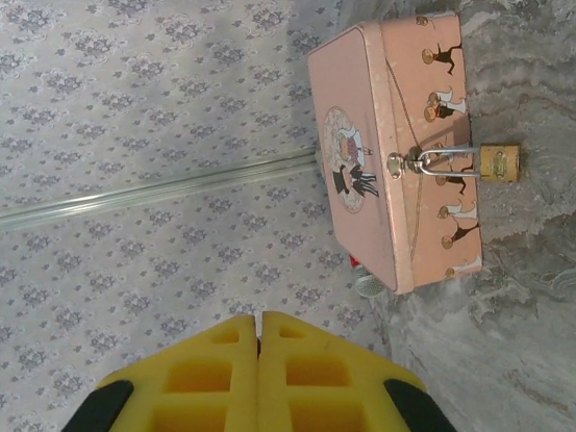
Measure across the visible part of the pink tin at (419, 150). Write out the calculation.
Real size ≈ 23.2 cm
Edges: (393, 21), (445, 279)
Size in pixels = √((445 − 393)² + (279 − 21)²) = 263 px
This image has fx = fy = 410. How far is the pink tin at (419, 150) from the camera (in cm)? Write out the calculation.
Depth = focal length × real size / size in pixels = 410 × 23.2 / 263 = 36.2 cm
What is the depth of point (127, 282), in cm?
79.8
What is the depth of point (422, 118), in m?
0.343
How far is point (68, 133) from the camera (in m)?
0.722
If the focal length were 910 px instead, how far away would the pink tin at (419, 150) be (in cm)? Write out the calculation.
Depth = focal length × real size / size in pixels = 910 × 23.2 / 263 = 80.3 cm
